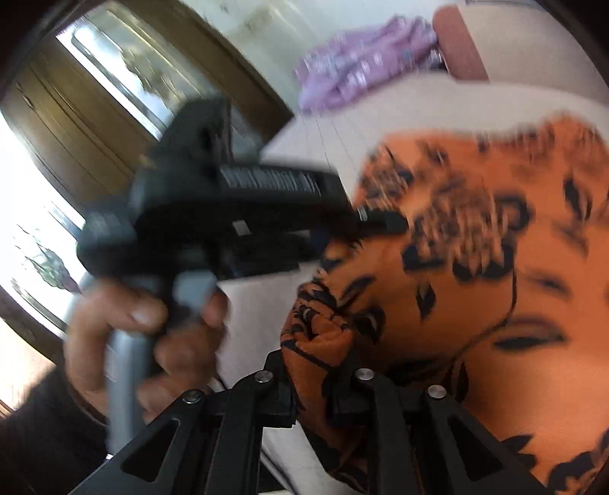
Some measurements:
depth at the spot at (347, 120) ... 408 millimeters.
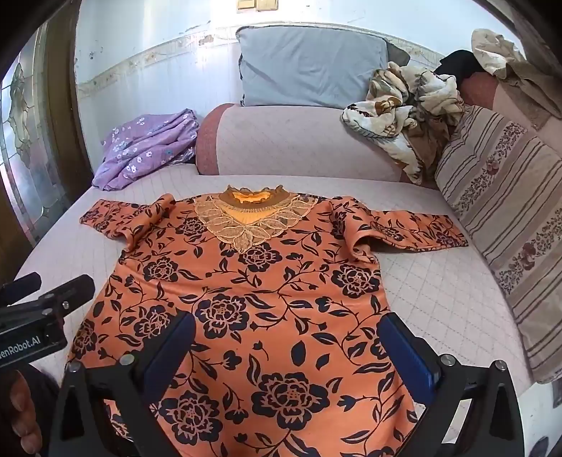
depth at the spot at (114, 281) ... 295 millimeters.
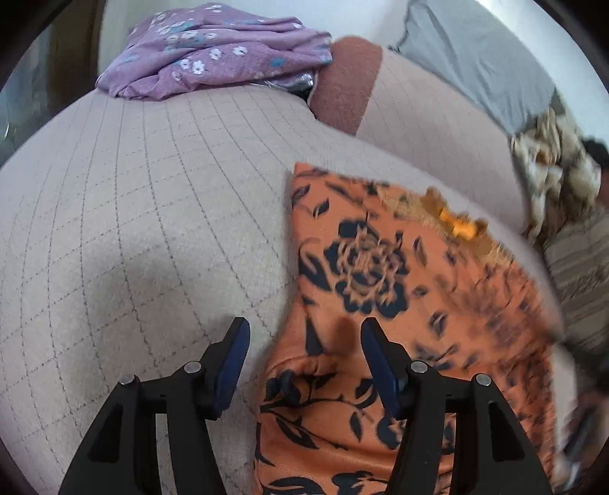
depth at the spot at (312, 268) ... 149 millimeters.
